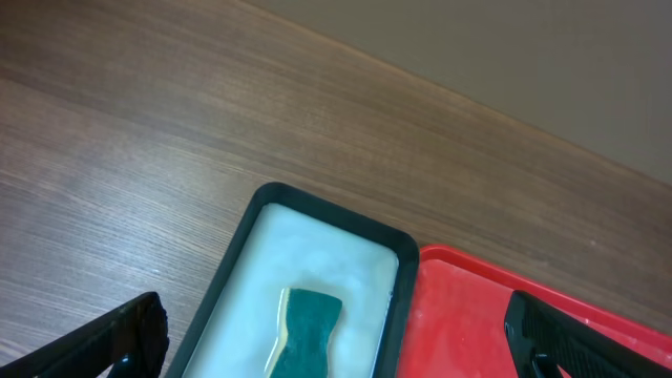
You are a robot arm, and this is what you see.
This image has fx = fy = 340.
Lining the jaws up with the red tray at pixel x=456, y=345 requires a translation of 13 centimeters to the right and 24 centimeters down.
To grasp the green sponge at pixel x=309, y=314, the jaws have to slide left.
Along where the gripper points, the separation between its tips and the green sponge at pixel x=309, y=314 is 17 centimeters.
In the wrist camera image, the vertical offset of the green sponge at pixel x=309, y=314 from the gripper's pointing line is 18 centimeters down.
